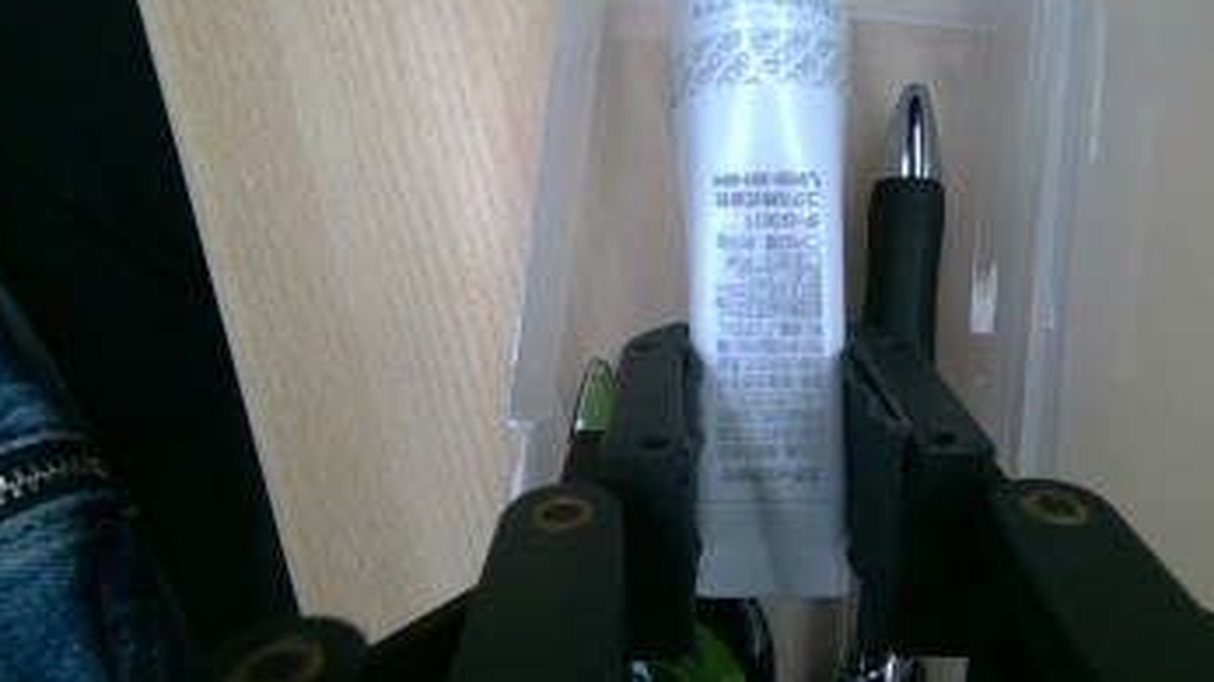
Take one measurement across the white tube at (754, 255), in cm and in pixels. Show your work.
Real size ≈ 1.7 cm
Endpoints: (690, 255), (841, 255)
Size in pixels = 841 - 690 = 151 px
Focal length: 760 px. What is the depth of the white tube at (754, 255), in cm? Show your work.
Depth = focal length * real size / size in pixels = 760 * 1.7 / 151 = 8.6 cm
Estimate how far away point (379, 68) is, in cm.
12.8
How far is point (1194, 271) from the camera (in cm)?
12.4
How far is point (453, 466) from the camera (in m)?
0.125
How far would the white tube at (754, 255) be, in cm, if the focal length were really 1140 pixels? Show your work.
Depth = focal length * real size / size in pixels = 1140 * 1.7 / 151 = 12.8 cm
